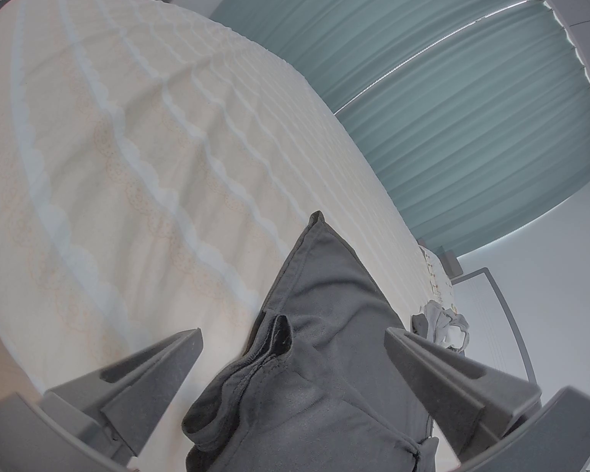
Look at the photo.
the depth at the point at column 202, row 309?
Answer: 12.0 centimetres
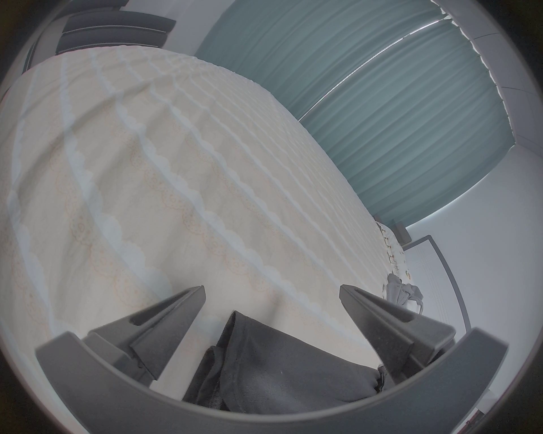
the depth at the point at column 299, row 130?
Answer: 76.2 centimetres
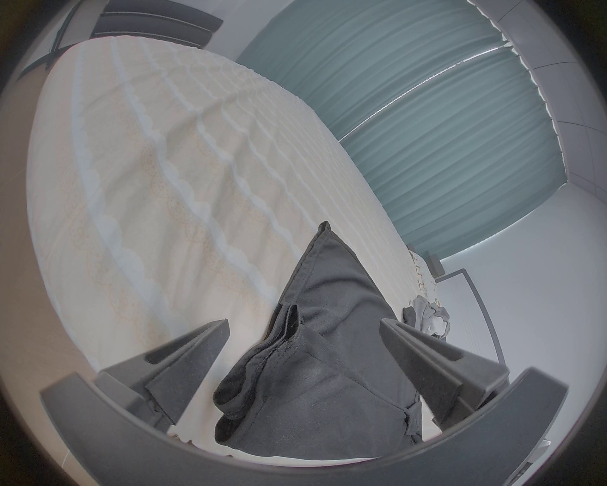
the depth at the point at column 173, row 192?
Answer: 12.1 centimetres
